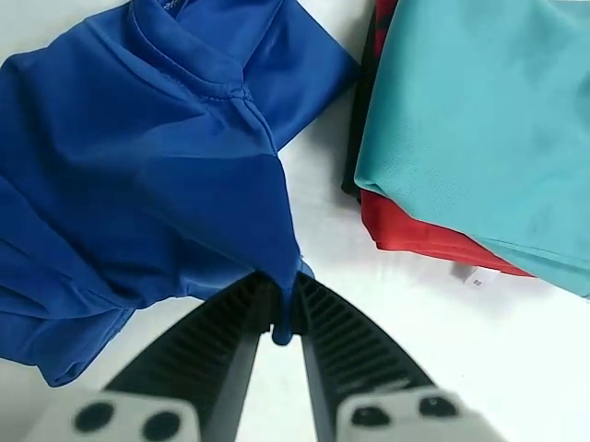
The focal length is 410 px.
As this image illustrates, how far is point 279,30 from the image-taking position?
22.4cm

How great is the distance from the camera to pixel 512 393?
26.6 centimetres

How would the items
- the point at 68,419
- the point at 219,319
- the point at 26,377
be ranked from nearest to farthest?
1. the point at 68,419
2. the point at 219,319
3. the point at 26,377

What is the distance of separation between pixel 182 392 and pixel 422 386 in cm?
4.7

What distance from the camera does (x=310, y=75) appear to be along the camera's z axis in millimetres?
227

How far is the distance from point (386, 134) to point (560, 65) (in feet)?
0.322

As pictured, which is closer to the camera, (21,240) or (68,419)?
(68,419)

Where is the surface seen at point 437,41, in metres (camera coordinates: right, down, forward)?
(0.065, -0.088, 0.204)

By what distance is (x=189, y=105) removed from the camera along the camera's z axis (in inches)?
8.19

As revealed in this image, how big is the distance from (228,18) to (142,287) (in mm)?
146

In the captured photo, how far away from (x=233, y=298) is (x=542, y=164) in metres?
0.168

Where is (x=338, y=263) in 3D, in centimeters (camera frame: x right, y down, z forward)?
(2.1, 2.6, 25.5)

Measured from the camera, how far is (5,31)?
23.4 cm

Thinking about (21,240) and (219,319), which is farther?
(21,240)

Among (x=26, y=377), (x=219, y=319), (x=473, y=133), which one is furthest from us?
(x=26, y=377)

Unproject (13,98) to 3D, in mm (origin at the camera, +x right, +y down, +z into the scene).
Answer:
(-143, -60, 203)

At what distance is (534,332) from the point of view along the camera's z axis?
10.49 inches

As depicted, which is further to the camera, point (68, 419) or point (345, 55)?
point (345, 55)

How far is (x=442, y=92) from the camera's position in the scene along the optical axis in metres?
0.200

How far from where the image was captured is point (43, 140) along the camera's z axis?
0.204 m

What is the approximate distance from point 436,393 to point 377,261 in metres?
0.179

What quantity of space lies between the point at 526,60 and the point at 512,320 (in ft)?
0.511

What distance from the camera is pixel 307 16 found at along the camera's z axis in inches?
8.84
